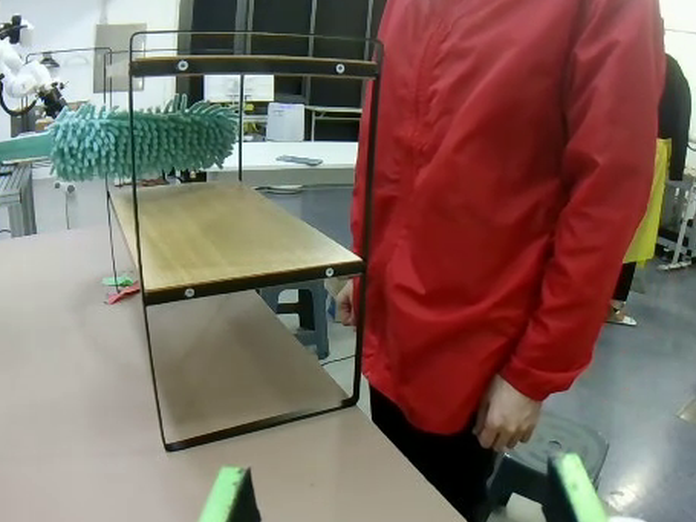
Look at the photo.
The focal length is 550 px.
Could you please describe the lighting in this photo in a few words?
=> Bright indoor lighting.
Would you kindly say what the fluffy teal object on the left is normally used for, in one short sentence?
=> It is normally used for dusting and cleaning surfaces.
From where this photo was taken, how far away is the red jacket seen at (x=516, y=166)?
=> 1.9 ft.
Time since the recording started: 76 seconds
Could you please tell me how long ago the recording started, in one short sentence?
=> The recording started 76 seconds ago.
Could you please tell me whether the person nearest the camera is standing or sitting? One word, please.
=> Standing
